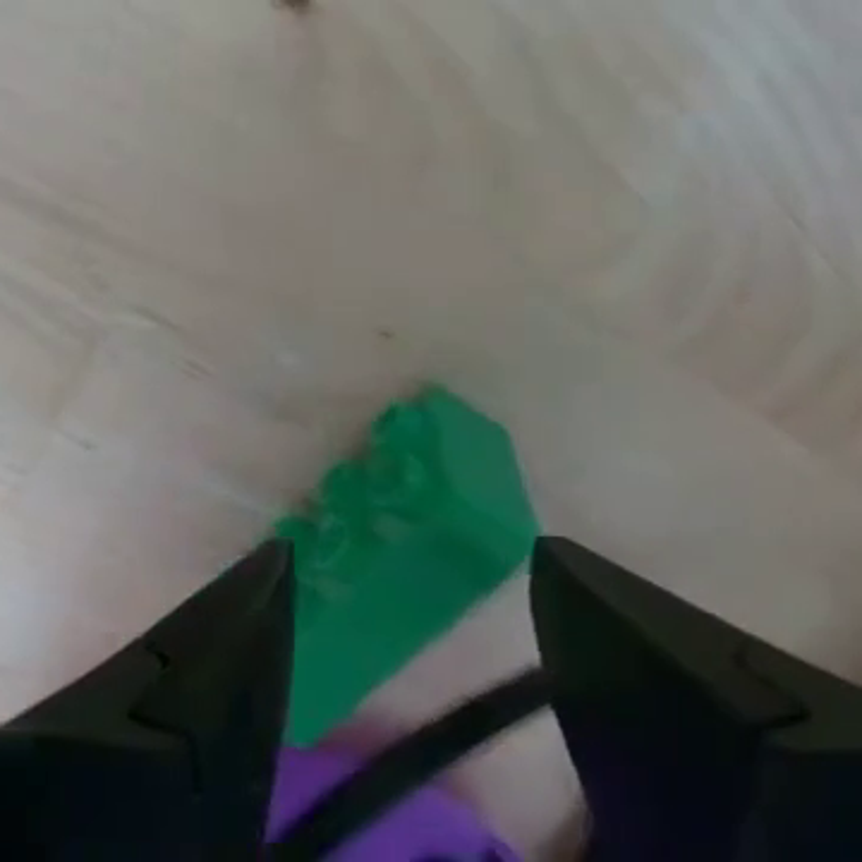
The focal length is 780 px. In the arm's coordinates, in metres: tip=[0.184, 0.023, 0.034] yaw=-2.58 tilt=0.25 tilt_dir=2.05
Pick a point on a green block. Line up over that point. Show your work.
Green block: pixel (415, 530)
Spot straight below the gripper: (407, 510)
Error right in the image ≈ 0.001 m
Error up in the image ≈ -0.001 m
Image right, in the arm's axes = (cos(yaw), sin(yaw)) = (cos(-2.58), sin(-2.58)) = (-0.846, -0.533)
Image up, in the arm's axes = (-sin(yaw), cos(yaw)) = (0.533, -0.846)
Move = error right × image right + error up × image up = 0.001 × (-0.846, -0.533) + (-0.001) × (0.533, -0.846) = (-0.001, 0.000) m
New position = tip + move = (0.184, 0.023) + (-0.001, 0.000) = (0.183, 0.023) m
Length of the move = √((-0.001)² + 0.000²) = 0.001 m
Lined up already (within 0.02 m)? 0.001 < 0.02, so yes
